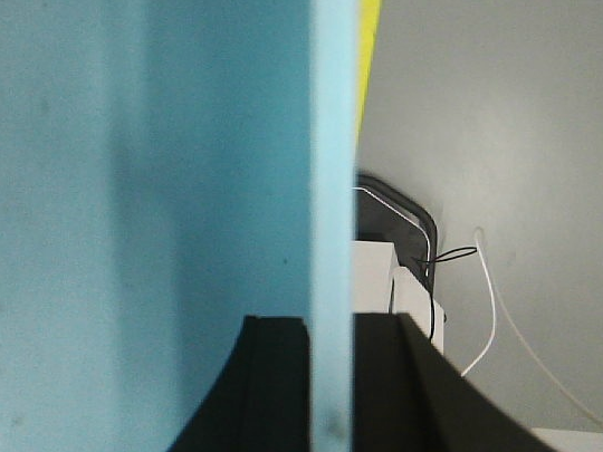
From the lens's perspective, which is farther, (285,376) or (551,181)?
(551,181)

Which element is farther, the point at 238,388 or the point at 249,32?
the point at 249,32

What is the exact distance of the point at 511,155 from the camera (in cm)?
93.1

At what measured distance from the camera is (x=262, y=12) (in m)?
0.205

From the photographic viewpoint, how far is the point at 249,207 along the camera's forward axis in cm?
21.5

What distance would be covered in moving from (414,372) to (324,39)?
0.060m

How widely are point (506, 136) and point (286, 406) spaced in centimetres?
92.7

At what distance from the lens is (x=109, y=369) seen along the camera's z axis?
207mm

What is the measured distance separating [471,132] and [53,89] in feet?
2.704

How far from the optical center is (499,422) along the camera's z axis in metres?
0.080

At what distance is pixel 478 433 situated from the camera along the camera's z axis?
0.254 ft

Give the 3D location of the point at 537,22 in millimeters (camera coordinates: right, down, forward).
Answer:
(417, -360, 955)

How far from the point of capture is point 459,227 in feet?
3.123

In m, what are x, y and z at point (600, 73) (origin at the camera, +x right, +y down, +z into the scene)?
(0.546, -0.280, 0.989)

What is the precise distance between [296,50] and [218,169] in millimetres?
53

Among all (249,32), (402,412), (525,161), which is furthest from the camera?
(525,161)

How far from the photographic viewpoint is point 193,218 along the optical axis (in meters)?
0.211
